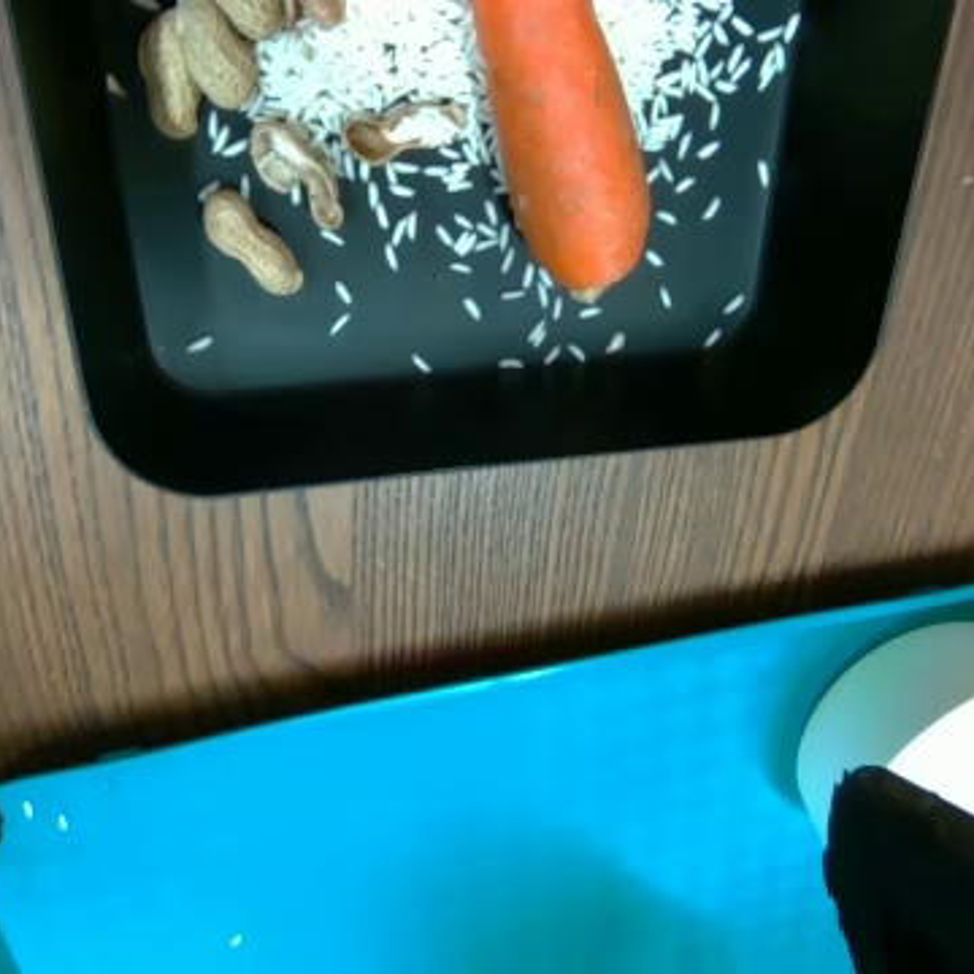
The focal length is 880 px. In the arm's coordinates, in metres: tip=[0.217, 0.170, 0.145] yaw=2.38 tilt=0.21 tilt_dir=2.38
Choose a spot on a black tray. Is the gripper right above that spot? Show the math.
Black tray: at (312, 409)
Spot straight below the gripper: (289, 368)
Offset right in the picture ≈ 0.005 m
Offset up in the picture ≈ -0.011 m
Picture right, in the arm's axes = (cos(yaw), sin(yaw)) = (cos(2.38), sin(2.38)) = (-0.724, 0.690)
Picture up, in the arm's axes = (-sin(yaw), cos(yaw)) = (-0.690, -0.724)
Move = offset right × picture right + offset up × picture up = 0.005 × (-0.724, 0.690) + (-0.011) × (-0.690, -0.724) = (0.004, 0.011) m
New position = tip + move = (0.217, 0.170) + (0.004, 0.011) = (0.221, 0.181) m
Distance to move = √(0.004² + 0.011²) = 0.012 m
Lined up (within 0.02 m)? 0.012 < 0.02, so yes
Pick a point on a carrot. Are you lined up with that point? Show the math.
Carrot: at (564, 120)
Spot straight below the gripper: (289, 368)
Offset right in the picture ≈ 0.059 m
Offset up in the picture ≈ 0.060 m
Picture right, in the arm's axes = (cos(yaw), sin(yaw)) = (cos(2.38), sin(2.38)) = (-0.724, 0.690)
Picture up, in the arm's axes = (-sin(yaw), cos(yaw)) = (-0.690, -0.724)
Move = offset right × picture right + offset up × picture up = 0.059 × (-0.724, 0.690) + 0.060 × (-0.690, -0.724) = (-0.084, -0.003) m
New position = tip + move = (0.217, 0.170) + (-0.084, -0.003) = (0.133, 0.167) m
Distance to move = √((-0.084)² + (-0.003)²) = 0.084 m
Lined up (within 0.02 m)? 0.084 ≥ 0.02, so no
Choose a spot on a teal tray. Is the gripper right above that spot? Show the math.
Teal tray: at (539, 821)
Spot straight below the gripper: (289, 368)
Offset right in the picture ≈ 0.081 m
Offset up in the picture ≈ -0.179 m
Picture right, in the arm's axes = (cos(yaw), sin(yaw)) = (cos(2.38), sin(2.38)) = (-0.724, 0.690)
Picture up, in the arm's axes = (-sin(yaw), cos(yaw)) = (-0.690, -0.724)
Move = offset right × picture right + offset up × picture up = 0.081 × (-0.724, 0.690) + (-0.179) × (-0.690, -0.724) = (0.065, 0.185) m
New position = tip + move = (0.217, 0.170) + (0.065, 0.185) = (0.282, 0.355) m
Distance to move = √(0.065² + 0.185²) = 0.196 m
Lined up (within 0.02 m)? 0.196 ≥ 0.02, so no
